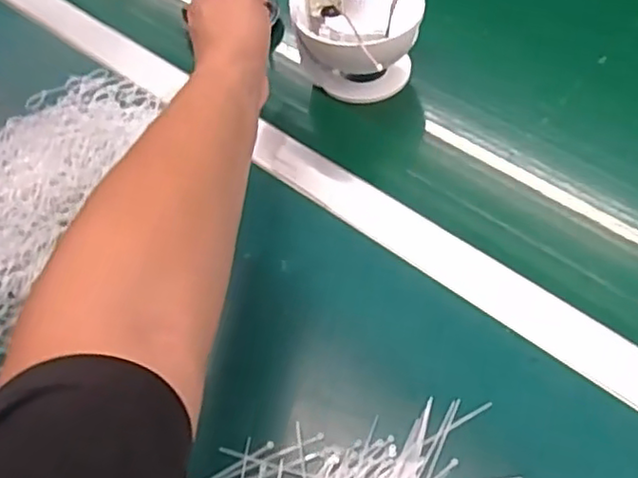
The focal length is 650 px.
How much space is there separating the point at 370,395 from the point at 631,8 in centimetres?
51.1

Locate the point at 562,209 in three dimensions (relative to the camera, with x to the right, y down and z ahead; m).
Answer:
(0.202, -0.025, 0.512)

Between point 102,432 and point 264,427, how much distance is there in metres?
0.207

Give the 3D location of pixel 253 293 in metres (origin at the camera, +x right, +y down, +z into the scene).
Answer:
(-0.047, 0.042, 0.521)

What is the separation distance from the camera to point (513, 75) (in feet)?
2.075

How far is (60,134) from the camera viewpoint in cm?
62.4

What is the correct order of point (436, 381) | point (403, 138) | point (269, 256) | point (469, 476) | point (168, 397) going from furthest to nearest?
point (403, 138)
point (269, 256)
point (436, 381)
point (469, 476)
point (168, 397)

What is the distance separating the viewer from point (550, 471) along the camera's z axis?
39.8 centimetres

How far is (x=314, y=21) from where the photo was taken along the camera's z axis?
0.604 metres

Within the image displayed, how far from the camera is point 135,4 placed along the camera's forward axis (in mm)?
1166

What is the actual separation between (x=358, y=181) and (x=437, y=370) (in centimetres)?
19.6

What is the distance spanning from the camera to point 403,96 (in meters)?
0.632

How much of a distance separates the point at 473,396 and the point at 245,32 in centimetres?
31.4

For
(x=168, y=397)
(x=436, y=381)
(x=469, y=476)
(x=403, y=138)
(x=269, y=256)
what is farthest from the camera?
(x=403, y=138)

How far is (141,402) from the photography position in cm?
28.7

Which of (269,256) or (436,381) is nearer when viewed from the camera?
(436,381)

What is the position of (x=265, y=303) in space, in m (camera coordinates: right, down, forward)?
(-0.038, 0.049, 0.516)

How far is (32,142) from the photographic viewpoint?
2.066 feet

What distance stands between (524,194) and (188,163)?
27.8 centimetres

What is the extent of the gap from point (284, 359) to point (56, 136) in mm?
306

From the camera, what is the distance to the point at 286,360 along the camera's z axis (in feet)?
1.593

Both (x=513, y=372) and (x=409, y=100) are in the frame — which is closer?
(x=513, y=372)

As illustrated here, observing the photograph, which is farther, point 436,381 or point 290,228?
point 290,228
